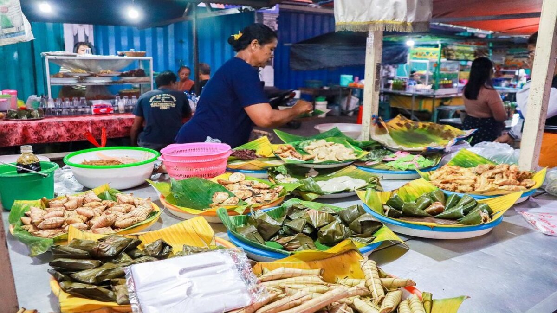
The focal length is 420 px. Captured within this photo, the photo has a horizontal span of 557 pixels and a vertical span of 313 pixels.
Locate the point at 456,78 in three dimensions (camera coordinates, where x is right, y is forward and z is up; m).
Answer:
(4.37, 10.26, 1.93)

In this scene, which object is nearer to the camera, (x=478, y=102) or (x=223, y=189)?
(x=223, y=189)

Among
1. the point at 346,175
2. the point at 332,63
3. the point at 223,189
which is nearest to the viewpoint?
the point at 223,189

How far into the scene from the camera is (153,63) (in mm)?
9102

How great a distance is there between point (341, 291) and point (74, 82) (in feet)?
20.8

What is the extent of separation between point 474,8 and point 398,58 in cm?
589

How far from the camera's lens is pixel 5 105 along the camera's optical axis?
5.96m

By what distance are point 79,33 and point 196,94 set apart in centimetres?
296

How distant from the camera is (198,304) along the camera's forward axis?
1.03 meters

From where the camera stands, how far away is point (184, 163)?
2.24 m

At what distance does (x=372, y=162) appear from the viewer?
9.27 feet

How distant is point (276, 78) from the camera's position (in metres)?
11.1

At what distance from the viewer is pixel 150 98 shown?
5391mm

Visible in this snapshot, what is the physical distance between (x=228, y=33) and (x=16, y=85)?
459 cm

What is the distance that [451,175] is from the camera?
238 centimetres

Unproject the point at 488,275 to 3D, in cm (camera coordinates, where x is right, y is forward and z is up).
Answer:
(74, 146, -42)

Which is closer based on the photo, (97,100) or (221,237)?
(221,237)

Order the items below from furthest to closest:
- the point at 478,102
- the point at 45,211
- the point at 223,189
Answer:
1. the point at 478,102
2. the point at 223,189
3. the point at 45,211

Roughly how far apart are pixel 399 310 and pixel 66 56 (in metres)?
6.44

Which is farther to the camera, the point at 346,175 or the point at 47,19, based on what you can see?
the point at 47,19

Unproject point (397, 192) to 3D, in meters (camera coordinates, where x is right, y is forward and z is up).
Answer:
(0.58, 2.04, -0.18)

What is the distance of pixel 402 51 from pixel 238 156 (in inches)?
362

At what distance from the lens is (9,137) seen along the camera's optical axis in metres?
5.48
